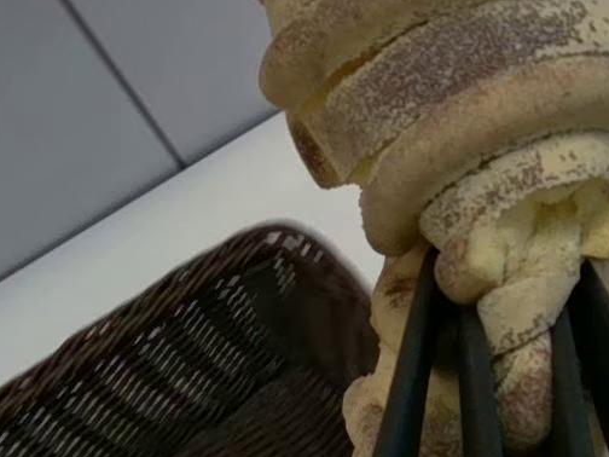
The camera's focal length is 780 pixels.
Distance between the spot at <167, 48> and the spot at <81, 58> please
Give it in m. approx. 0.048 m
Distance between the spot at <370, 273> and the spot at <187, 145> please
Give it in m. approx. 0.159 m
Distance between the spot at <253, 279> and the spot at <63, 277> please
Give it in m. approx. 0.202 m
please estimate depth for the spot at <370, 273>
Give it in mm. approx. 489 mm
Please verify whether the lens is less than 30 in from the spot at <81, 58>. yes
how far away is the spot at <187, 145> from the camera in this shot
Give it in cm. approx. 55.5 cm
